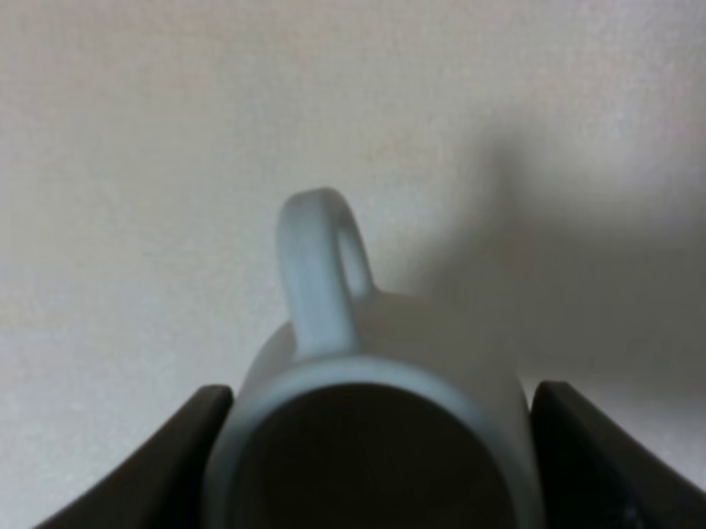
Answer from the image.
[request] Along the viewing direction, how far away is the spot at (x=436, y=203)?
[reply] 180 mm
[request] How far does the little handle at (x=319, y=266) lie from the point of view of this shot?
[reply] 92 mm
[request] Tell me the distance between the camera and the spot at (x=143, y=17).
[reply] 173 mm
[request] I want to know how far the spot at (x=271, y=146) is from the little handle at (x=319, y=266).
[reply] 95 mm
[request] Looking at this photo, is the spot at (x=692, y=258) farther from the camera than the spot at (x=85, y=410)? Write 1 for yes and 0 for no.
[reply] 0
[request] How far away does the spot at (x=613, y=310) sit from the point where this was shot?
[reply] 187 mm
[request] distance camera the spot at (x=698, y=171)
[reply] 173 mm
